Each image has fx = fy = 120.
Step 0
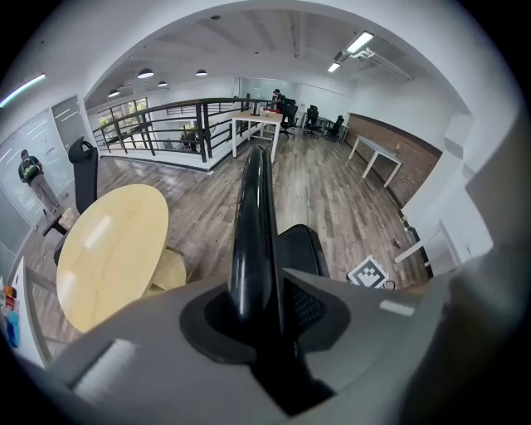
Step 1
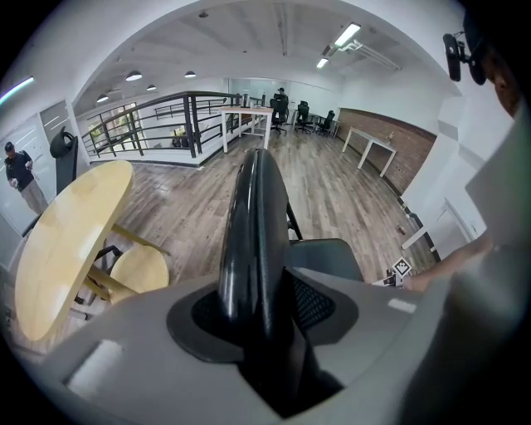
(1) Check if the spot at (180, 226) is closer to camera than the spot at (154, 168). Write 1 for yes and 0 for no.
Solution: 1
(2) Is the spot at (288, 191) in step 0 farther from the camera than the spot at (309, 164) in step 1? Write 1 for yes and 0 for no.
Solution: 0
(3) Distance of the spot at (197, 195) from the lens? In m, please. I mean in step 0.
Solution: 1.43 m.
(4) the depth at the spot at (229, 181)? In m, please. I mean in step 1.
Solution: 1.45 m.
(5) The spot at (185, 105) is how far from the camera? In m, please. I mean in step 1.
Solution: 1.13 m.
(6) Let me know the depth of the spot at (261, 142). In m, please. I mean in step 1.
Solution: 2.68 m.
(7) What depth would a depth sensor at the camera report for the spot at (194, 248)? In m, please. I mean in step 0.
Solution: 0.99 m.
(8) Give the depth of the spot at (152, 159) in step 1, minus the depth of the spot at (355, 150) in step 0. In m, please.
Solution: -2.29 m.
